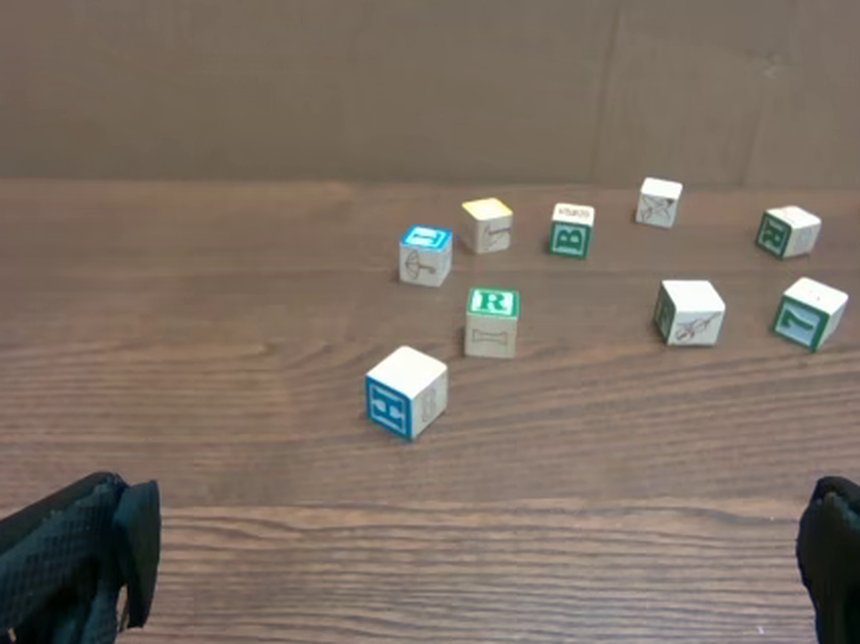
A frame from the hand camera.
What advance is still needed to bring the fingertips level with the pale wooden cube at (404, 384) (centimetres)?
20 centimetres
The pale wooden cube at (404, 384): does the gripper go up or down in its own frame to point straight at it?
Down
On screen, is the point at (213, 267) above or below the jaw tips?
Above
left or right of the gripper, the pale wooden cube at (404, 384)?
Left
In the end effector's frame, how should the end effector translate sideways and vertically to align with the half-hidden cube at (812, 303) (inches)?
9 inches to the right / 5 inches down
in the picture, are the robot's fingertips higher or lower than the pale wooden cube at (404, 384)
Lower
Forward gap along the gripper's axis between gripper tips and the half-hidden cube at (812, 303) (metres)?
0.28 metres
